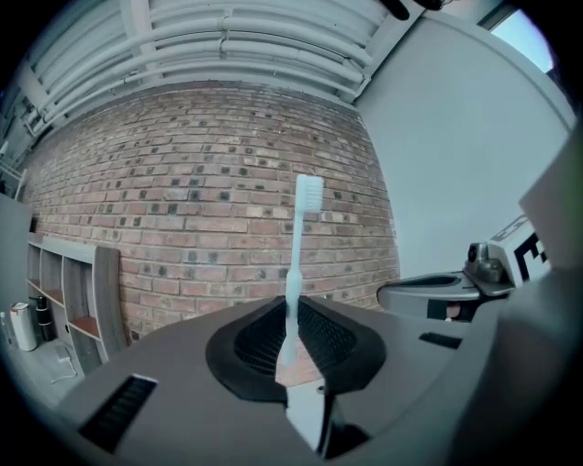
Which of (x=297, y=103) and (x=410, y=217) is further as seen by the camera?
(x=297, y=103)

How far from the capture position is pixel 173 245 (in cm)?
41.3

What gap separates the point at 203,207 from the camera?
0.47m

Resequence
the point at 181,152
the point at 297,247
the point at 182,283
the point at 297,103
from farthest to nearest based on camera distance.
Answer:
the point at 297,103 > the point at 181,152 > the point at 182,283 > the point at 297,247

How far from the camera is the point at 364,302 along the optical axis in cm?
58.6

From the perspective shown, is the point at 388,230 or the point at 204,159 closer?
the point at 204,159

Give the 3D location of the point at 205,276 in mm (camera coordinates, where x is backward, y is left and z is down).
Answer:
(-428, 300, 153)

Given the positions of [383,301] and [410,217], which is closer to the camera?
[383,301]

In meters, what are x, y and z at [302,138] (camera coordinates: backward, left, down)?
(-0.672, -0.060, -0.522)

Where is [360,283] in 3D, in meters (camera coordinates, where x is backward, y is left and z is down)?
(-0.596, -0.325, 0.242)

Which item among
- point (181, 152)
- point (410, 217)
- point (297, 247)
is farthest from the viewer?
point (410, 217)

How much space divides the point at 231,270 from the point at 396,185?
3.340 feet

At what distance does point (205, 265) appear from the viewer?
1.432 feet

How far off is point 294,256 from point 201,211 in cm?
50.1

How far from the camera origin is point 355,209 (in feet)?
2.20

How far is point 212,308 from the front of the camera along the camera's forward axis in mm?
413

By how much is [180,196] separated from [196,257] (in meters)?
0.25

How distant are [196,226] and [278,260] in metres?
0.33

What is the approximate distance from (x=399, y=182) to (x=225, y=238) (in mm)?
1010

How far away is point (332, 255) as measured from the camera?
0.58m

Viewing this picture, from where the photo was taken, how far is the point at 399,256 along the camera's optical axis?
708mm

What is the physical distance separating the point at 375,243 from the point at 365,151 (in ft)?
2.12

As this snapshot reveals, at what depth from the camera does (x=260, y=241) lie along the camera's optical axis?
50.7cm
